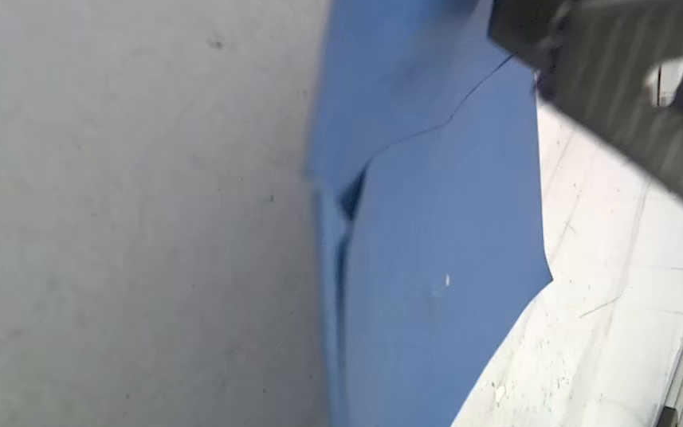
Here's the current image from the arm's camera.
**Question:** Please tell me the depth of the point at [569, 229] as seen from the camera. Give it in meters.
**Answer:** 0.276m

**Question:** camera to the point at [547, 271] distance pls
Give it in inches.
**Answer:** 10.0in

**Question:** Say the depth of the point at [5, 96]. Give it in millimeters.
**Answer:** 78mm

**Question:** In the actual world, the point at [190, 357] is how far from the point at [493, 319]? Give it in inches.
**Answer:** 5.4in

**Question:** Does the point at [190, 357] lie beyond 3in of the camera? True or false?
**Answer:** True

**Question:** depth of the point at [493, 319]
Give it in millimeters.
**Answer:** 214mm

